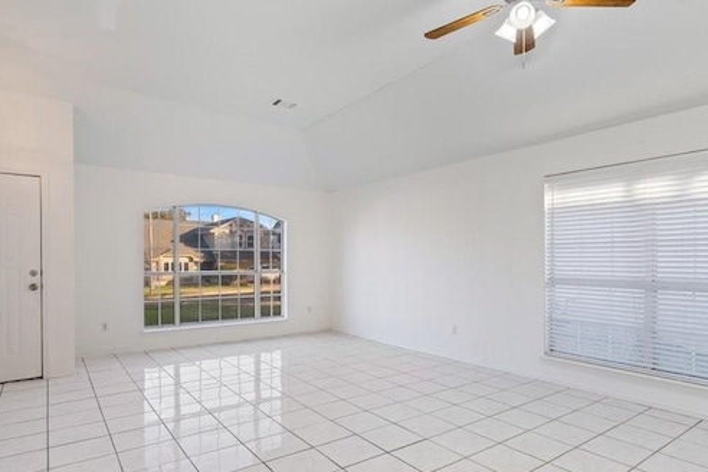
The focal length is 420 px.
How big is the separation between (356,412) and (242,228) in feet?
14.0

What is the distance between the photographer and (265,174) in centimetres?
674

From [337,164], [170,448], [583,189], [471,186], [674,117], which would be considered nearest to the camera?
[170,448]

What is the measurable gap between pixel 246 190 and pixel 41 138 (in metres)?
2.72

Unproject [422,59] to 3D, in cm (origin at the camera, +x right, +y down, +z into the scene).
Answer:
(65, -165, 393)

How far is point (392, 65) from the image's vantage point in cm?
407

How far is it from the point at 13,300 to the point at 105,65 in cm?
260

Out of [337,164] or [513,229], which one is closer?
[513,229]

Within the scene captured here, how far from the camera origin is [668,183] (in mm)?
3449

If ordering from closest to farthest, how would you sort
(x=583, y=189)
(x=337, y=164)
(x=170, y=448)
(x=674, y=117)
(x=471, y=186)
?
(x=170, y=448), (x=674, y=117), (x=583, y=189), (x=471, y=186), (x=337, y=164)

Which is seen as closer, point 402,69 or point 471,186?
point 402,69

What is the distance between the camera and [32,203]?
15.2ft

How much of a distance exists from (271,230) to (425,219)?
2.85m

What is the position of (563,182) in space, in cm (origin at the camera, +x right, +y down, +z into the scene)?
(217, -55, 421)

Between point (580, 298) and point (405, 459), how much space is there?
8.31 feet

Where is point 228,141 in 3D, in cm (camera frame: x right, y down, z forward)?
(-173, -129, 590)

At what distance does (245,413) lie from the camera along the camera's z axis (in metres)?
3.50

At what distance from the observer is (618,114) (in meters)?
3.65

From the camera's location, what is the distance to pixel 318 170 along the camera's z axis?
698 centimetres

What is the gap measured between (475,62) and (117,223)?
4.93 meters

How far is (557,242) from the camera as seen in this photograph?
4.25 metres

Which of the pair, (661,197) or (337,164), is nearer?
(661,197)

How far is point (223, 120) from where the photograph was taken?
18.2ft
